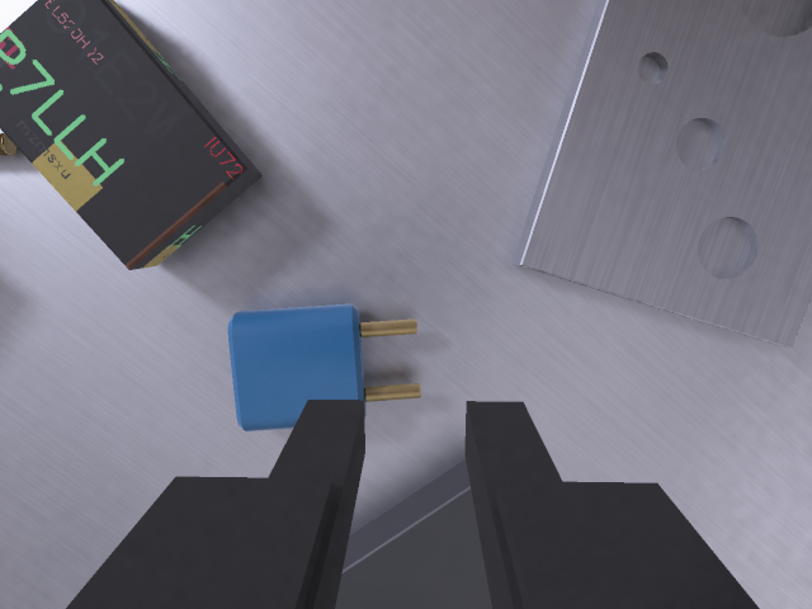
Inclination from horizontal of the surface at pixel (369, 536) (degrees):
90
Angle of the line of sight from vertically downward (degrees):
8
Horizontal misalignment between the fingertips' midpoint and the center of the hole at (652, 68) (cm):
10.7
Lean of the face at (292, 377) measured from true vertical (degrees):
90
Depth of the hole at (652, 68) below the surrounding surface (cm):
0.4
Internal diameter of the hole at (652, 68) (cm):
0.8
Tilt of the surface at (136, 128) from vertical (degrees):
90
